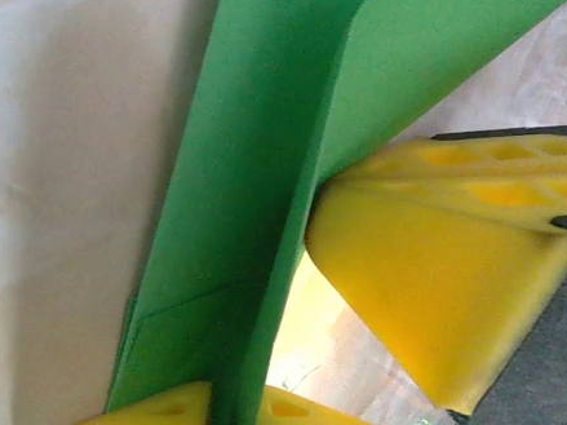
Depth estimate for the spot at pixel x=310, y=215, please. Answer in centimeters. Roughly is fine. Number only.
10
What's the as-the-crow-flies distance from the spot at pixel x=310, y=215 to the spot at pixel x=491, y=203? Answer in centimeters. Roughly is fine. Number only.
3
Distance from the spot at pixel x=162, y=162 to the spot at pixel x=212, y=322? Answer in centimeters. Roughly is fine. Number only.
3
